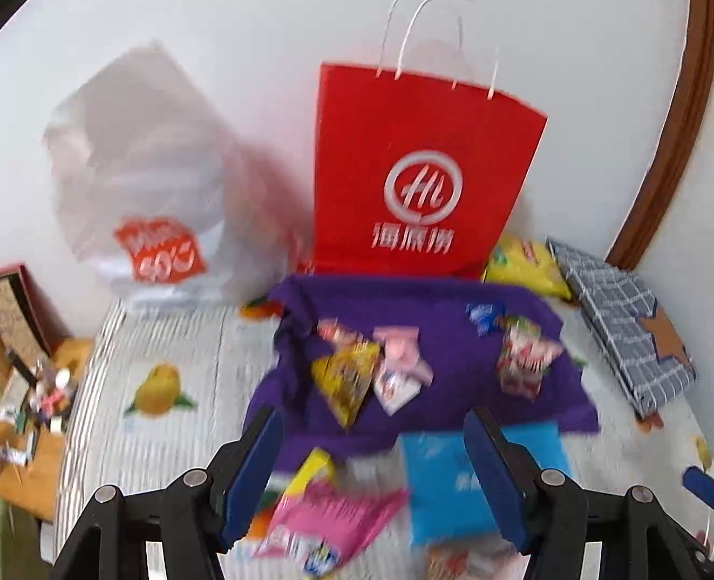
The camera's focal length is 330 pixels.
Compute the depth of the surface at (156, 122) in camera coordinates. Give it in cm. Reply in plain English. Estimated at 19.9 cm.
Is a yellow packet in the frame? Yes
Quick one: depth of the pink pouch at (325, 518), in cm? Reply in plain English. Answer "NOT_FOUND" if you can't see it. I'd say 17.4 cm.
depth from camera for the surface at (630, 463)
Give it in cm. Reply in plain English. 25.8 cm.
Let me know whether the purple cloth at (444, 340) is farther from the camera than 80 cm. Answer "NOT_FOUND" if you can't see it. No
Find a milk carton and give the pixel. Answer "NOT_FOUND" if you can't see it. NOT_FOUND
